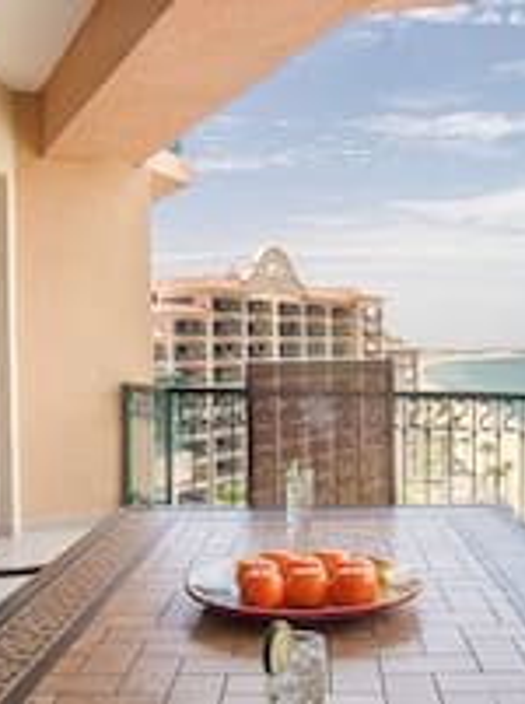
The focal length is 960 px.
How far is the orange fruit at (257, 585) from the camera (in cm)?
140.7
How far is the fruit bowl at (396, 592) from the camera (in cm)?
147.7
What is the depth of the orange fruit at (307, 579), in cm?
140.4
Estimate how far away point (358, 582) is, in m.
1.412
